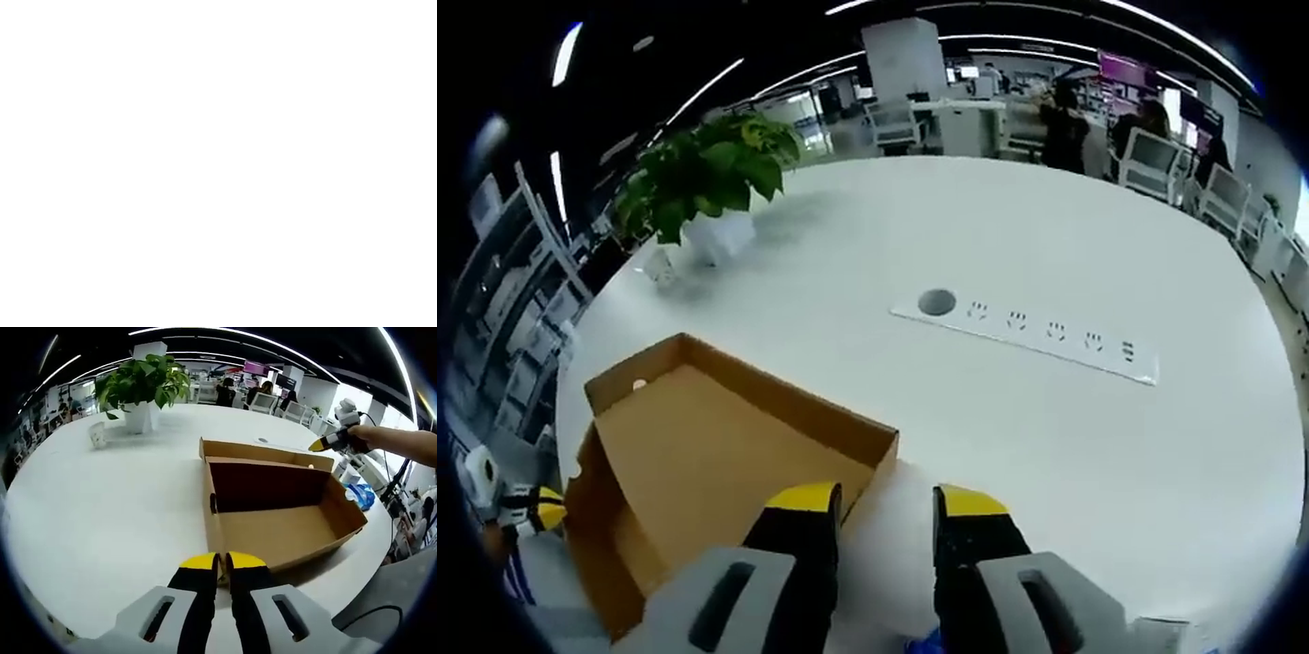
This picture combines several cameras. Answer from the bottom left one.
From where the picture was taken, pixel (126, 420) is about 39 centimeters away.
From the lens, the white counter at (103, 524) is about 19 centimeters away.
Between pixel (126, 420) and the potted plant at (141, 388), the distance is 16 centimeters.
